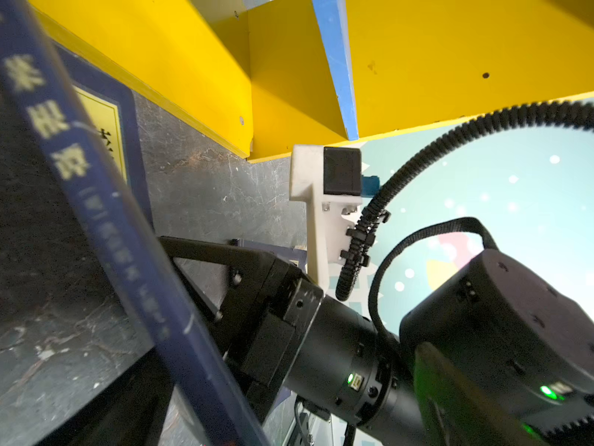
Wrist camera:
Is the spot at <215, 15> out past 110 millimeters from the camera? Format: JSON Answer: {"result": true}
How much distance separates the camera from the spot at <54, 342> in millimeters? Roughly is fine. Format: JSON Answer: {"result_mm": 117}
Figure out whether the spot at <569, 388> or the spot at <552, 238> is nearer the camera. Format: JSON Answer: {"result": "spot at <569, 388>"}
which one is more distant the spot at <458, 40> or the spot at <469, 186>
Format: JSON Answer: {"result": "spot at <469, 186>"}
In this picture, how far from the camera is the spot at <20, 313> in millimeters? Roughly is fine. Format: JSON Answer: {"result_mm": 106}
